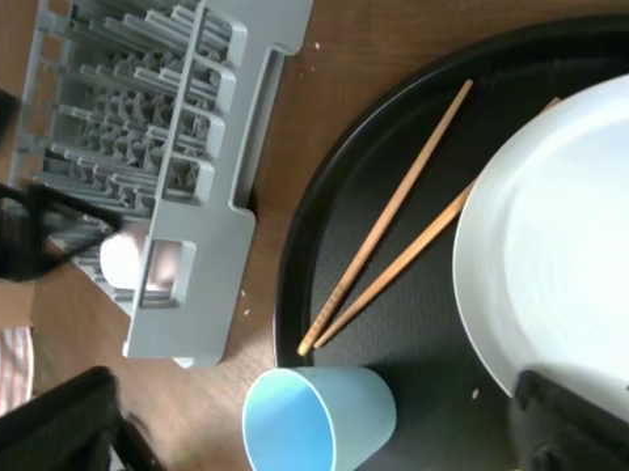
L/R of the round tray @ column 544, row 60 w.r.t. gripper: right
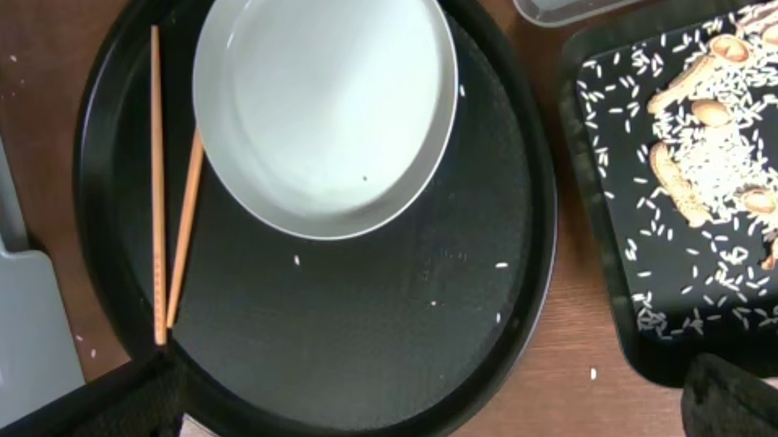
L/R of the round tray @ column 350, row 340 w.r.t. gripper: left
